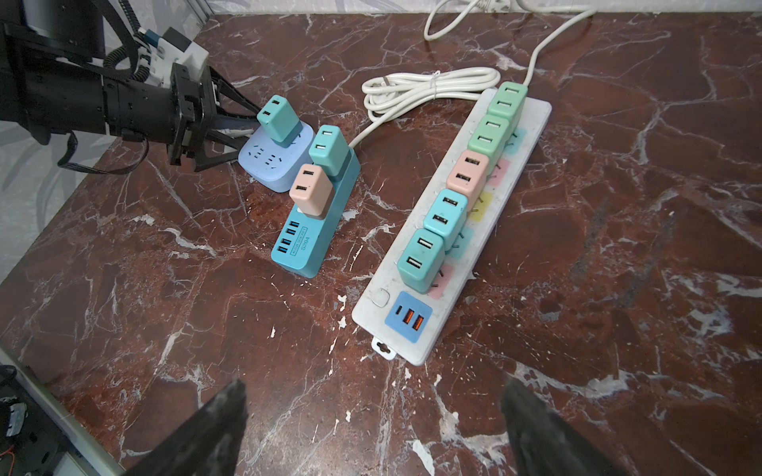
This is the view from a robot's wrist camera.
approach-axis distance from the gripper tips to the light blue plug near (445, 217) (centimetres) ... 15.1
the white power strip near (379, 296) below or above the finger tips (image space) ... above
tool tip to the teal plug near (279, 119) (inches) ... 12.9
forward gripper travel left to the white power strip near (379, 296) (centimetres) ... 14.8
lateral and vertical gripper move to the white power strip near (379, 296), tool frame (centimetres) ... 1.1 to the right and 7.6 down
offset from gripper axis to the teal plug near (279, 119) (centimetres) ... 11.0 to the left and 6.2 up
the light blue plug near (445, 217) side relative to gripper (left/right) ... right
